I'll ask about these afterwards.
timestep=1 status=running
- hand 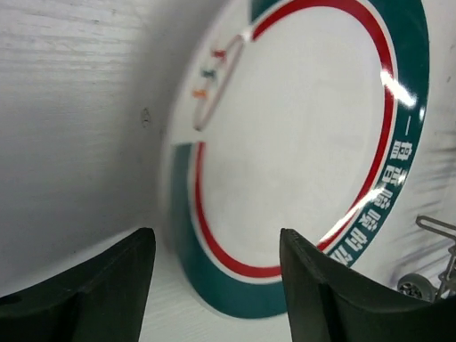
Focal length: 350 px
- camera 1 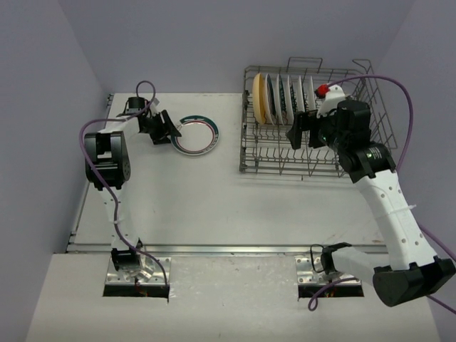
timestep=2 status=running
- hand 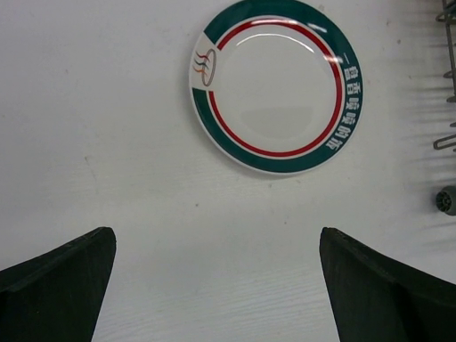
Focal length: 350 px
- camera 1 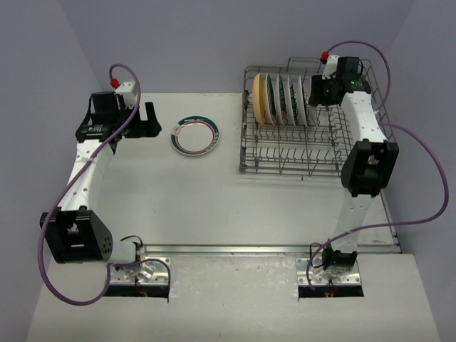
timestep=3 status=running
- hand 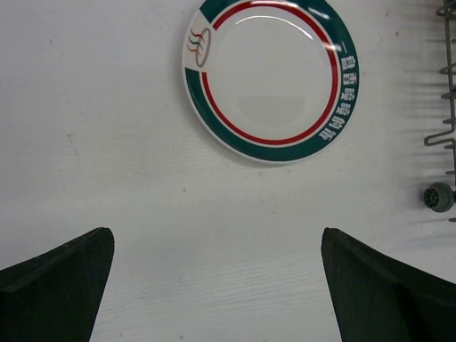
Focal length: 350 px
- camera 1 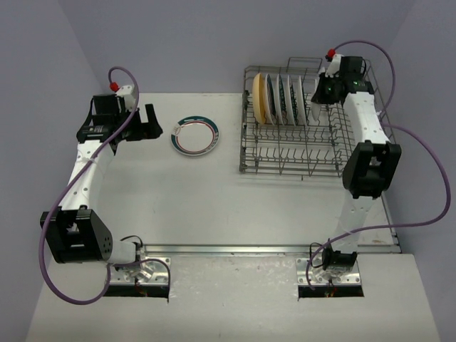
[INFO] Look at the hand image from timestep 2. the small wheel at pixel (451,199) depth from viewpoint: 0.393 m
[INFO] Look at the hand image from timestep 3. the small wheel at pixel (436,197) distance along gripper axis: 0.173 m
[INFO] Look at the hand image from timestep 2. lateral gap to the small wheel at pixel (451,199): right by 0.259 m
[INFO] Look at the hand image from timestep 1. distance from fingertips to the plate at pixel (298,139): 0.075 m
